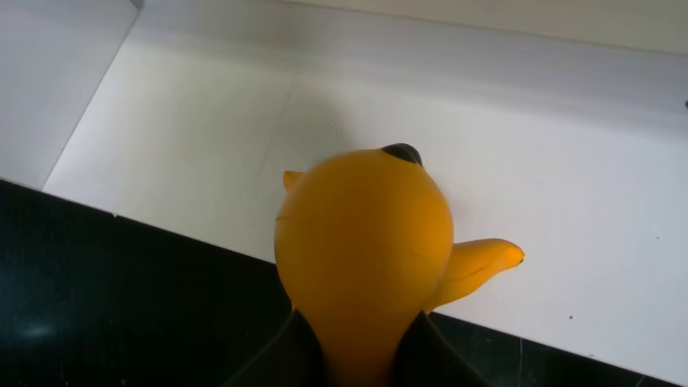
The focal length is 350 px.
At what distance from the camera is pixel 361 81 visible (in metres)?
0.25

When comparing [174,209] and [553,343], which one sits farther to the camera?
[174,209]

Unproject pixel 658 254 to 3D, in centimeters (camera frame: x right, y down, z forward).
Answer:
(17.5, 3.3, 18.8)

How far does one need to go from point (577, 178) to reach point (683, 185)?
5.5 cm

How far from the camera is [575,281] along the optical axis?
0.621 ft

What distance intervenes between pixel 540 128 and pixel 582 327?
118 mm

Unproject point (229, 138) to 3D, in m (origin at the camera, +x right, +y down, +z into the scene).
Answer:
(-0.076, -0.040, 0.249)

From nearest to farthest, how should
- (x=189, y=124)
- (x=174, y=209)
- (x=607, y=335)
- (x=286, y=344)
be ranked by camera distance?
(x=286, y=344)
(x=607, y=335)
(x=174, y=209)
(x=189, y=124)

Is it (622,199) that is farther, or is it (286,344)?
(622,199)

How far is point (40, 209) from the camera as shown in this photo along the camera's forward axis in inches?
13.29

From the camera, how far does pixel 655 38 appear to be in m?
0.21

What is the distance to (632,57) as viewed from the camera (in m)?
0.23

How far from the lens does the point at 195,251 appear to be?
28.6 centimetres

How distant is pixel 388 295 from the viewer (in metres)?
0.08

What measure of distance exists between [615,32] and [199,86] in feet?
0.94

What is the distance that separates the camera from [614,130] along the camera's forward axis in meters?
0.21

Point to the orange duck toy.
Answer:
[366,243]

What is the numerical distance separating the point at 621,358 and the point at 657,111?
15.0 centimetres
